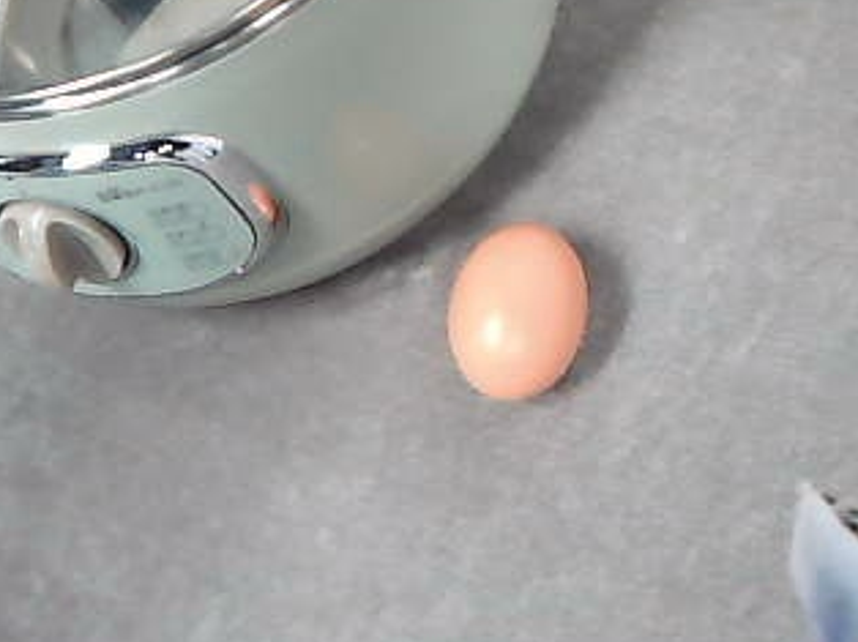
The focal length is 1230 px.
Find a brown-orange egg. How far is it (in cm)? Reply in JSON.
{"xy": [517, 315], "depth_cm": 37.3}
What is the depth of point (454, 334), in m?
0.39
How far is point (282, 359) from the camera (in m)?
0.43
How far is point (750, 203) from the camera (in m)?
0.41
